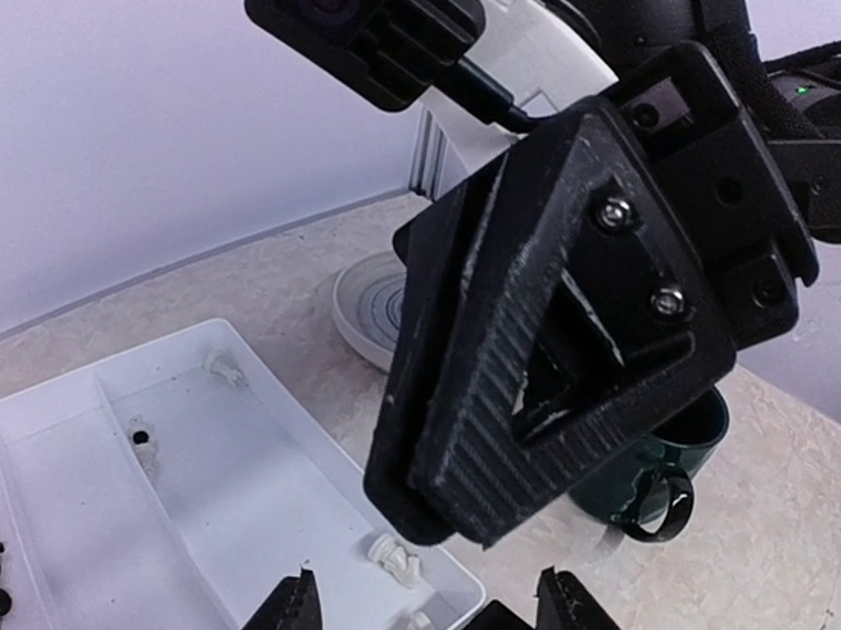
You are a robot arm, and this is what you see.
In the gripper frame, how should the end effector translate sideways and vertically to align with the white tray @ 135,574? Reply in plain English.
In the gripper's own frame, pointing the fingers straight at the white tray @ 135,574 calls for a shift of 15.3 centimetres left and 13.5 centimetres down.

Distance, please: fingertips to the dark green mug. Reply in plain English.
That's about 23.9 centimetres.

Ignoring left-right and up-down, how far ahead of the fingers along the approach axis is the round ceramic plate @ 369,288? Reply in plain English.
Roughly 38.5 centimetres.

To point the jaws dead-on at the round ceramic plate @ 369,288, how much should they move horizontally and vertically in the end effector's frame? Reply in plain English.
The gripper should go 4.5 centimetres left and 8.9 centimetres down.

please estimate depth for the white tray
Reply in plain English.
Roughly 24.0 centimetres.

